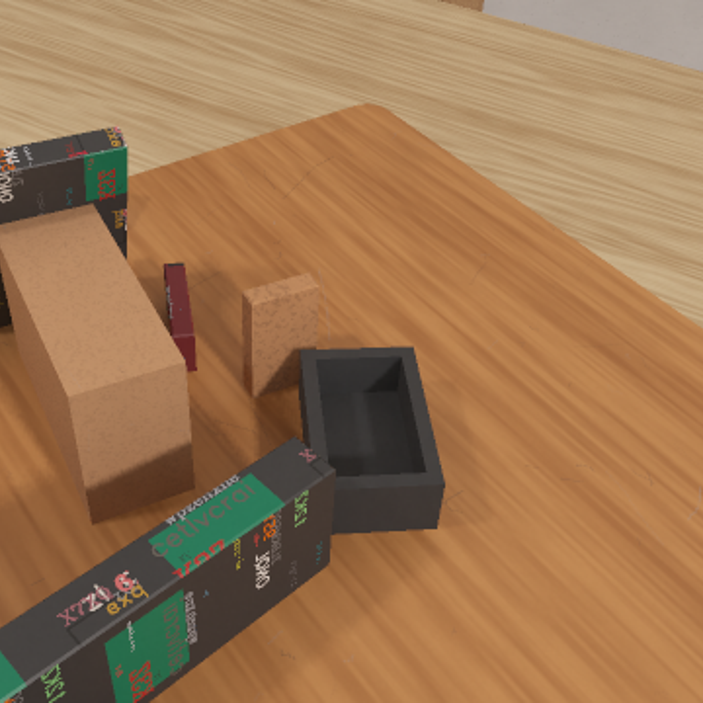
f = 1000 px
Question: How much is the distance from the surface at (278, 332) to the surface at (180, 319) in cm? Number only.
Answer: 4.8

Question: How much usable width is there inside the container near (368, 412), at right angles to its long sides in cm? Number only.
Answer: 3.5

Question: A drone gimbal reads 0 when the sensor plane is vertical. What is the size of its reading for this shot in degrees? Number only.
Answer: 42

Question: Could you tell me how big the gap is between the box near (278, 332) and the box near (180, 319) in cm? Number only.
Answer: 2.2

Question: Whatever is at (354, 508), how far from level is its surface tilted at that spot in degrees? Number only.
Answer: 90

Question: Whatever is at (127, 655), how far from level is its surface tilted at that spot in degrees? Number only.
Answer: 90

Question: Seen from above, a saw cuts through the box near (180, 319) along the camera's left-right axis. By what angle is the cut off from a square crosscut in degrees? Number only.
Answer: 15

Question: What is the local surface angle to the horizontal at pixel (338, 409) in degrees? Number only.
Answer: 0

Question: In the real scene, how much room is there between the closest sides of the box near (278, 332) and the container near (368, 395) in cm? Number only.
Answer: 0.5

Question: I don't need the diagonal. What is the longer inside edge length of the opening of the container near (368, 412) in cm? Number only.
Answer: 6.2

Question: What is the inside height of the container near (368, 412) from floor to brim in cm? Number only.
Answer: 2.0

